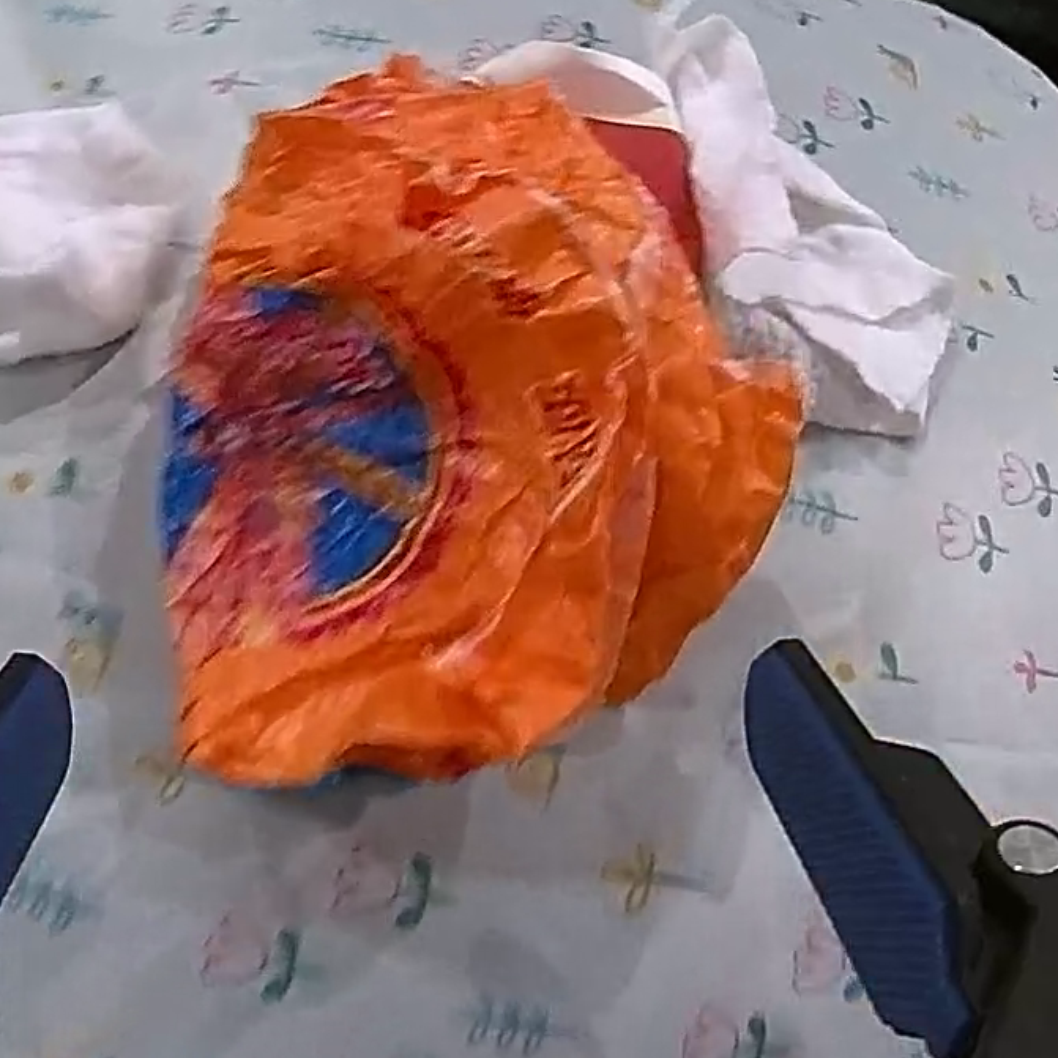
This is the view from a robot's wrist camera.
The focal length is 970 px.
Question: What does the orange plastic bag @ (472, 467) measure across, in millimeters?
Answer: about 117 mm

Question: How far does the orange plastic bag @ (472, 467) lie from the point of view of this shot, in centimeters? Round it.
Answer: about 16 cm

